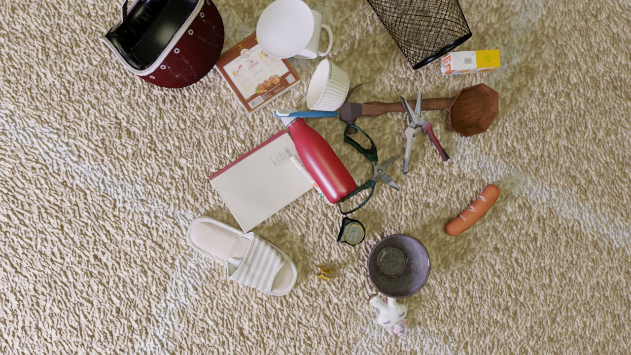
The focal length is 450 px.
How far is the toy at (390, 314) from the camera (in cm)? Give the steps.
Opposite edges: (368, 301), (406, 324)
Real size ~ 10.4 cm
Size in the image = sqrt((406 - 368)**2 + (324 - 301)**2) = 44 px
Distance from the camera = focal length * real size / size in the image = 450 * 10.4 / 44 = 106.4 cm
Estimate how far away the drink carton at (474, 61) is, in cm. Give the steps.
Opposite edges: (441, 64), (500, 60)
Real size ~ 14.0 cm
Size in the image = sqrt((500 - 441)**2 + (64 - 60)**2) = 59 px
Distance from the camera = focal length * real size / size in the image = 450 * 14.0 / 59 = 106.8 cm
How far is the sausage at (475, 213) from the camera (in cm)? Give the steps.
Opposite edges: (448, 234), (498, 188)
Real size ~ 16.3 cm
Size in the image = sqrt((498 - 448)**2 + (234 - 188)**2) = 68 px
Distance from the camera = focal length * real size / size in the image = 450 * 16.3 / 68 = 107.9 cm
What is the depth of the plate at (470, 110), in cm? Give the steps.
Opposite edges: (473, 85), (473, 135)
Real size ~ 11.7 cm
Size in the image = 135 - 85 = 50 px
Distance from the camera = focal length * real size / size in the image = 450 * 11.7 / 50 = 105.3 cm
